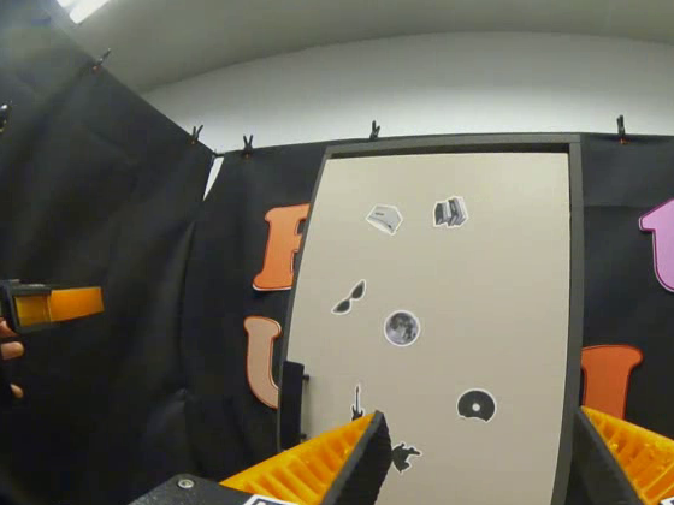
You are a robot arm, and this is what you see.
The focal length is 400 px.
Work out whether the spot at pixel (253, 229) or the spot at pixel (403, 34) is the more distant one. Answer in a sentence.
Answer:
The spot at pixel (403, 34) lies farther out.
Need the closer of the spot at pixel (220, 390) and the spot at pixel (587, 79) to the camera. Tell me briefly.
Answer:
The spot at pixel (220, 390), it seems.
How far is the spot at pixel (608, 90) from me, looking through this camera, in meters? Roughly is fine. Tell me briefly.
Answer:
About 1.5 metres from the camera.
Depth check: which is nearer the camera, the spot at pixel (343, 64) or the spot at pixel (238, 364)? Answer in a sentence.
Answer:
The spot at pixel (238, 364) is in front.
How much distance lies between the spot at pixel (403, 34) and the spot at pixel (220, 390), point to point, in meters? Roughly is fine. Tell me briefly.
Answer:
Around 2.4 metres.
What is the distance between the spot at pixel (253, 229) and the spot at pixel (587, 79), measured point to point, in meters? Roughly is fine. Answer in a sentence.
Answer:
They're about 1.8 metres apart.
